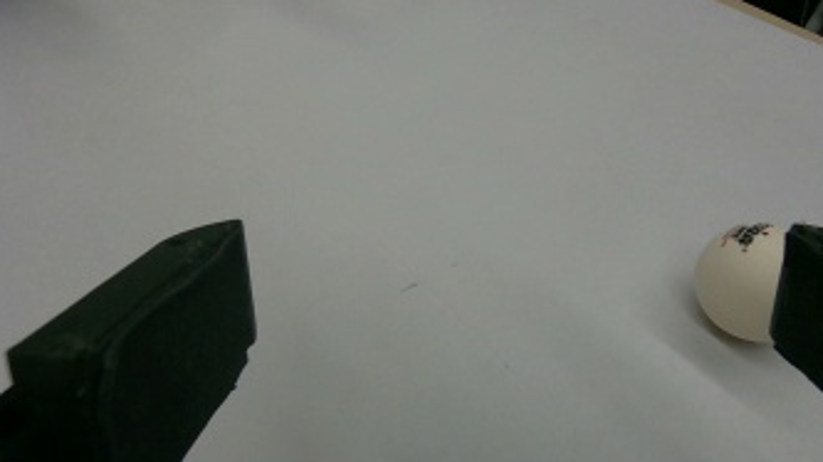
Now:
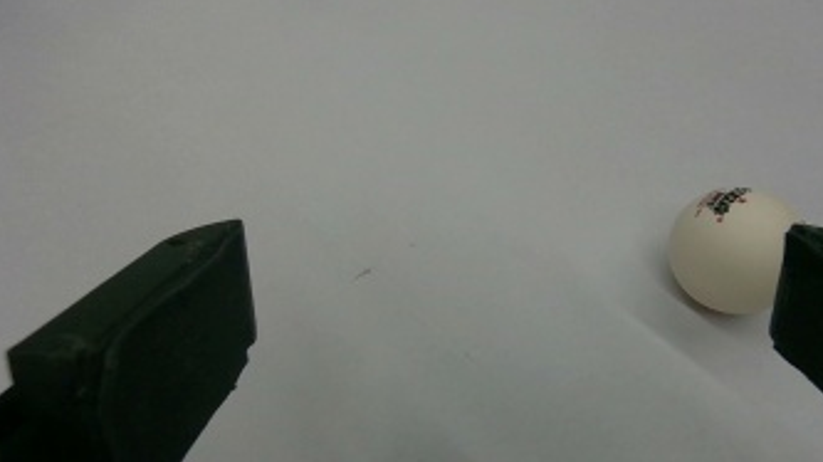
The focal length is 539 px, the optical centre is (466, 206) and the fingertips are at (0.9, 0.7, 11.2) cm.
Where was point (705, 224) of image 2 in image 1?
[730, 254]
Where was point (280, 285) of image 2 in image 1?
[329, 294]
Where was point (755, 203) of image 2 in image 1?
[777, 236]
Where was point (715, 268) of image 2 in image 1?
[740, 294]
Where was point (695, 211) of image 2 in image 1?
[721, 242]
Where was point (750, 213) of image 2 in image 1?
[772, 244]
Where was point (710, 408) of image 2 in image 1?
[735, 430]
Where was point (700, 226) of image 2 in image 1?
[725, 255]
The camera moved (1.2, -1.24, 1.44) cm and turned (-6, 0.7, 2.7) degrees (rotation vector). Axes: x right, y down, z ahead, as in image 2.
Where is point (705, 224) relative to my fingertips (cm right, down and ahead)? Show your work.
Match in image 1: (730, 254)
Lens distortion: small
Without the rotation = (730, 254) rotated by (6, -0.7, -2.7) degrees = (722, 185)
Parallax in y = 185 − 224 = -39 px
Pixels from centre = 185 − 206 = -21 px
Depth = (focal length × move down − pixels from centre × move ahead) / parallax = (539 × (-1.24) − (-21) × 1.44) / (-39) = (-668.36 − (-30.24)) / (-39) = -638.12 / (-39) = 16.4 cm
Right of the camera = (x − centre x) × depth / focal length = (705 − 466) × 16.4 / 539 = 7.3 cm
Down from the camera = (y − centre y) × depth / focal length = (224 − 206) × 16.4 / 539 = 0.5 cm
Offset = (right, down, depth) − fingertips = (7.3, 0.5, 16.4) − (0.9, 0.7, 11.2) = (6.4, -0.2, 5.2) cm
Would the fingertips close on that exact spot? no
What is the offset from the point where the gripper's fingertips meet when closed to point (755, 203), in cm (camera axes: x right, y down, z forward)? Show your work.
Match in image 1: (777, 236)
Lens distortion: small
Without the rotation = (777, 236) rotated by (6, -0.7, -2.7) degrees = (768, 165)
Parallax in y = 165 − 203 = -38 px
Pixels from centre = 165 − 206 = -41 px
Depth = (focal length × move down − pixels from centre × move ahead) / parallax = (539 × (-1.24) − (-41) × 1.44) / (-38) = (-668.36 − (-59.04)) / (-38) = -609.32 / (-38) = 16.0 cm
Right of the camera = (x − centre x) × depth / focal length = (755 − 466) × 16.0 / 539 = 8.6 cm
Down from the camera = (y − centre y) × depth / focal length = (203 − 206) × 16.0 / 539 = -0.1 cm
Offset = (right, down, depth) − fingertips = (8.6, -0.1, 16.0) − (0.9, 0.7, 11.2) = (7.7, -0.8, 4.8) cm
Would the fingertips close on that exact spot? no
